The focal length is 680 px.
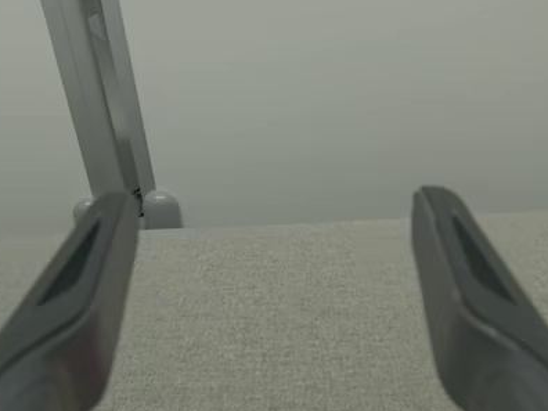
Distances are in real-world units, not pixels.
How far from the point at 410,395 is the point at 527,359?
234 mm

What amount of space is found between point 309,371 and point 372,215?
450mm

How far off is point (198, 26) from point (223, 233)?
0.942 ft

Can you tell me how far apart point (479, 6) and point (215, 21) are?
0.253 meters

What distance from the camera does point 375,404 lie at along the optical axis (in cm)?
29.8

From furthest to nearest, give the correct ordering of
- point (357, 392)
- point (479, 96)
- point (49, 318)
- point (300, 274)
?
point (479, 96), point (300, 274), point (357, 392), point (49, 318)

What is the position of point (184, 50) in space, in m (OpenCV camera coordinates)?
(-0.091, -0.158, 0.680)

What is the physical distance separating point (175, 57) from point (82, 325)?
629 millimetres

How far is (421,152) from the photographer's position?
0.710 metres

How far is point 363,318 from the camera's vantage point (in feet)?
1.152

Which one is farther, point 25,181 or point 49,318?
point 25,181

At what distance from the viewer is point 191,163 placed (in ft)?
2.456

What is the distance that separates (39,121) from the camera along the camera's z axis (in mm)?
722

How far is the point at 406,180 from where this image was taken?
0.725 metres

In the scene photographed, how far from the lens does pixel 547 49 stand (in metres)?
0.639

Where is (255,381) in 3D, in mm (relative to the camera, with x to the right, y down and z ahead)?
(-9, 79, 316)

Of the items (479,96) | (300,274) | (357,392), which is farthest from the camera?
(479,96)

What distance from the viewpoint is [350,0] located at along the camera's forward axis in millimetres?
635

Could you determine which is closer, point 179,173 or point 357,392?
point 357,392

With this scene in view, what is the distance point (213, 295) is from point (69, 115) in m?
0.409

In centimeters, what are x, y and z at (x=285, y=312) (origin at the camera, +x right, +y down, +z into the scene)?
(0.6, 5.5, 36.1)

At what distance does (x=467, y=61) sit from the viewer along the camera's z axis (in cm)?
65.4
